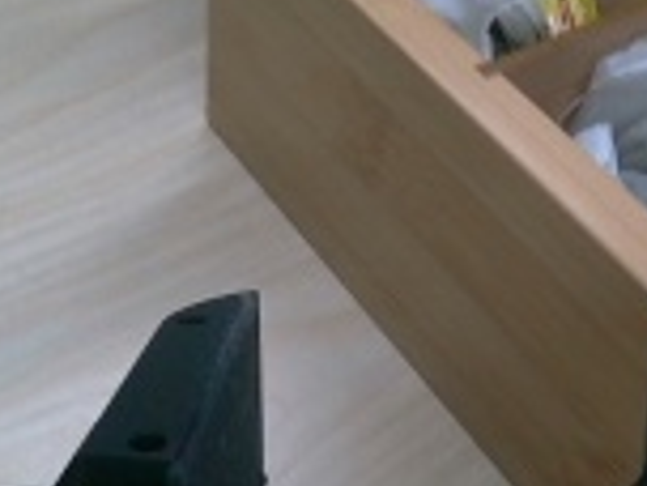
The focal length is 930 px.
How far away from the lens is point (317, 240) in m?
0.232

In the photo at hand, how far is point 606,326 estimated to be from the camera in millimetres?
153

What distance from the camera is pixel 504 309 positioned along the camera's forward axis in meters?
0.176

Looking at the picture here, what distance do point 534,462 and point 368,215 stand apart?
0.064 m

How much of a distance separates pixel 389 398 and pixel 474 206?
0.058m

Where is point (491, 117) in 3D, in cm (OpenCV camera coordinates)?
(3.0, -2.2, 16.3)

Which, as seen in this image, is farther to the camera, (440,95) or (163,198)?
(163,198)

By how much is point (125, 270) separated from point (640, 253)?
0.418ft

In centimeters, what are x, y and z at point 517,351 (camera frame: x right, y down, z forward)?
(3.8, 2.1, 17.7)

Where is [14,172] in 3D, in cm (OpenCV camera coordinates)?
(-7.8, -1.7, 24.3)

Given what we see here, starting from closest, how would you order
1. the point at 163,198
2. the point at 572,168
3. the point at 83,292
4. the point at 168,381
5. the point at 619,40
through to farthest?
the point at 168,381 < the point at 572,168 < the point at 619,40 < the point at 83,292 < the point at 163,198

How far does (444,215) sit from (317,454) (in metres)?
0.060

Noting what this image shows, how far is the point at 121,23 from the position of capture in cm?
28.6

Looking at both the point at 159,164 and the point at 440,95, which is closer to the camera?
the point at 440,95

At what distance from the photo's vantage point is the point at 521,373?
0.587 ft

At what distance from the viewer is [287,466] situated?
0.197 m

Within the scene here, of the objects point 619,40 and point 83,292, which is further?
point 83,292

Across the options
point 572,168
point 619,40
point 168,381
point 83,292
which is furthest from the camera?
point 83,292

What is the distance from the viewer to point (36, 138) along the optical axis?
252mm

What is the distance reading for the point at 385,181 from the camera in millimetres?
195

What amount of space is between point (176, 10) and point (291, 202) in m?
0.090

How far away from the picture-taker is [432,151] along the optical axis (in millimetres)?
177

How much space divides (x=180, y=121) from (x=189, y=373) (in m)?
0.181
